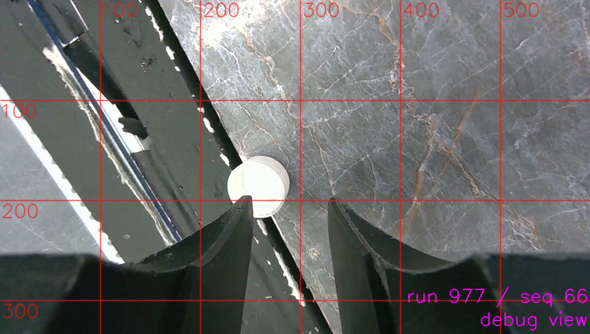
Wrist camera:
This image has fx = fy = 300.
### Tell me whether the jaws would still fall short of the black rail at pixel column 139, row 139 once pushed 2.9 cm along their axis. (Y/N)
Y

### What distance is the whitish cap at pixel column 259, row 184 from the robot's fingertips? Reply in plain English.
About 1.8 cm from the whitish cap at pixel column 259, row 184.

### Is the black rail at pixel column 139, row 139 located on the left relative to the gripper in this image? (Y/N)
Y

